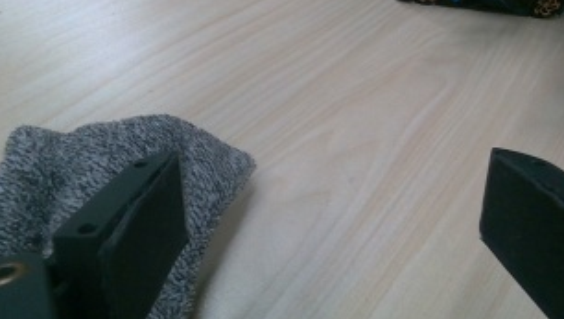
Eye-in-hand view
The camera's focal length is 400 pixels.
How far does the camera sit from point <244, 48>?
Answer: 24.8 cm
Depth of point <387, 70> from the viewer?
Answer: 24.6 cm
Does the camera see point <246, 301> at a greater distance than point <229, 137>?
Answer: no
